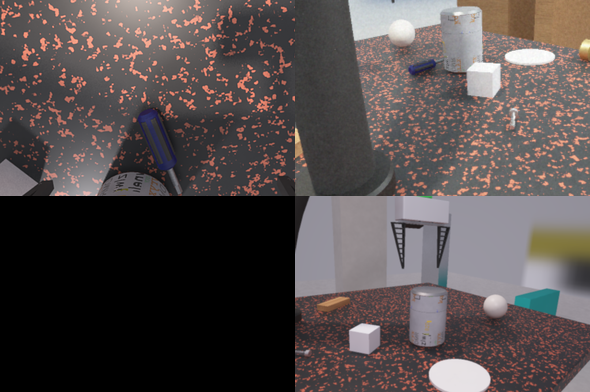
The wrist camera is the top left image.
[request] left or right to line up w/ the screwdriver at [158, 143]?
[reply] left
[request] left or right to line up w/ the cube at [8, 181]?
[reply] left
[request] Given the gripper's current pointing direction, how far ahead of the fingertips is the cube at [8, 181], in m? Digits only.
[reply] 0.118
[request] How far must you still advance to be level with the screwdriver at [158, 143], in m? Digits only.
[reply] 0.117
